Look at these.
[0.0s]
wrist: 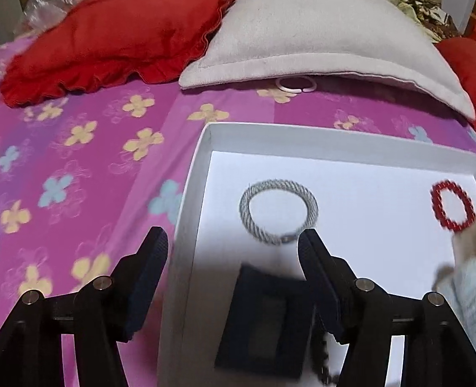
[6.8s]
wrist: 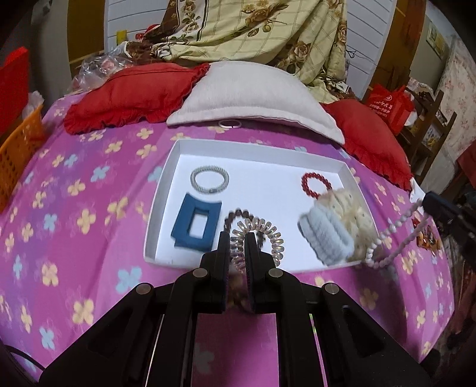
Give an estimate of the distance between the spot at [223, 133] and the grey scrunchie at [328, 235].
approx. 28.2 centimetres
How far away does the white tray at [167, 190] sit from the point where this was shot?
approx. 24.9 centimetres
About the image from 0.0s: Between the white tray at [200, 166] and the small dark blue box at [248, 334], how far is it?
approx. 12.5 centimetres
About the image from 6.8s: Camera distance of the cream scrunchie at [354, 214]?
approx. 25.2 centimetres
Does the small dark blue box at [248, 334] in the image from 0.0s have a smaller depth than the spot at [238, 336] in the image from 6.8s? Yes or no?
yes
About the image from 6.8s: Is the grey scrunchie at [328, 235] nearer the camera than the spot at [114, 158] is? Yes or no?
yes
